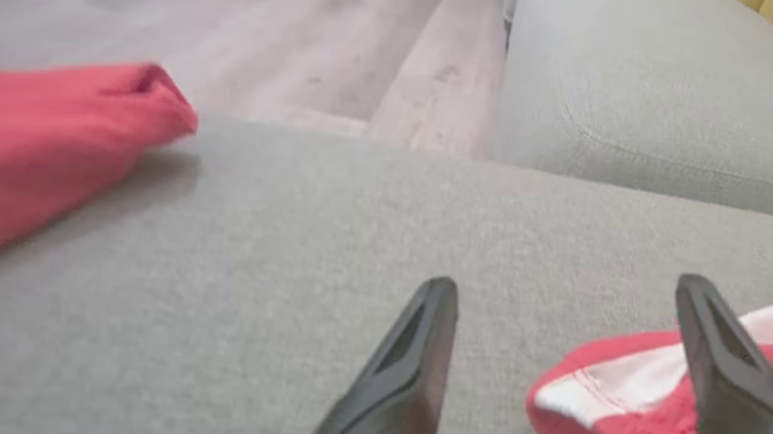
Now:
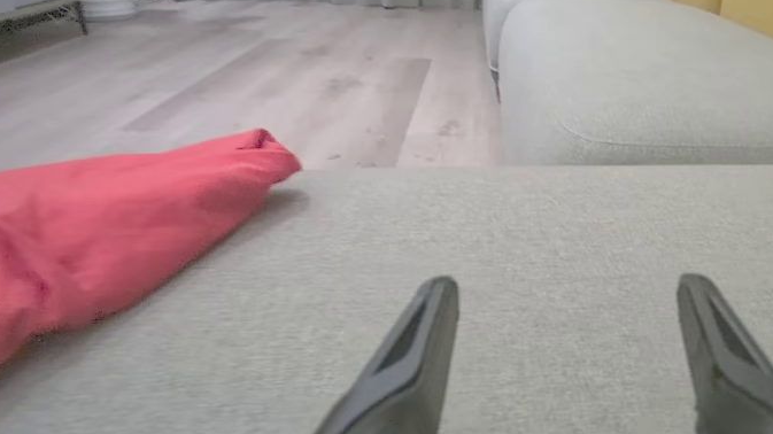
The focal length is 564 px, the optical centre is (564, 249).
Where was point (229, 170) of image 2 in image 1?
[67, 127]
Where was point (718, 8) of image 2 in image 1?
[759, 6]
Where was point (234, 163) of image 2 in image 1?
[83, 116]
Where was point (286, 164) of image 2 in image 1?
[167, 125]
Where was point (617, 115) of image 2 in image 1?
[634, 115]
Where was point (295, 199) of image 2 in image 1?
[181, 172]
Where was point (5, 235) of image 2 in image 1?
out of view
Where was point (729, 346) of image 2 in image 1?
on the gripper
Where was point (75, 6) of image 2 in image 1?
out of view
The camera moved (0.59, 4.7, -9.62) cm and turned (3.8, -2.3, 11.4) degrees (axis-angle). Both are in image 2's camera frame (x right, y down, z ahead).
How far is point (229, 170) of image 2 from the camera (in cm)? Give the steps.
In image 1: (67, 127)
Lens distortion: too large to triangulate
Estimated depth: about 29.7 cm
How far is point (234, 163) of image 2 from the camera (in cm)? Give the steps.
In image 1: (83, 116)
Lens distortion: too large to triangulate
Estimated depth: about 30.7 cm
